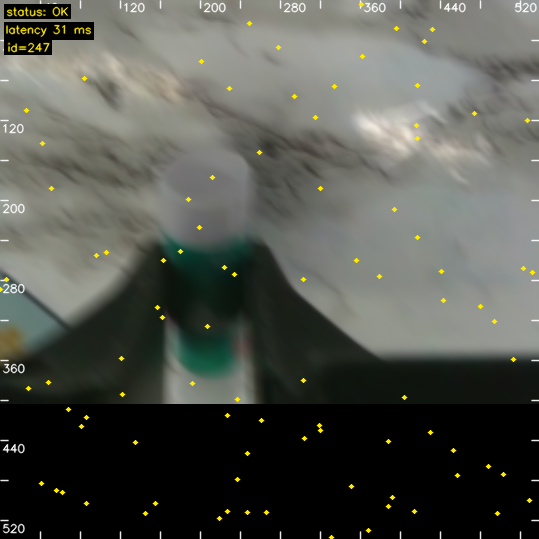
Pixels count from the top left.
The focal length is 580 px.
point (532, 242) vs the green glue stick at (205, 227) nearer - The green glue stick at (205, 227).
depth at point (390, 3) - 0.13 m.
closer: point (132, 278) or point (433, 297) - Point (132, 278).
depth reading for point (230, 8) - 0.13 m.
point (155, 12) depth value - 0.13 m.
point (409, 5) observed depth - 0.13 m.
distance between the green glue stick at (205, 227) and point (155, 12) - 0.05 m.
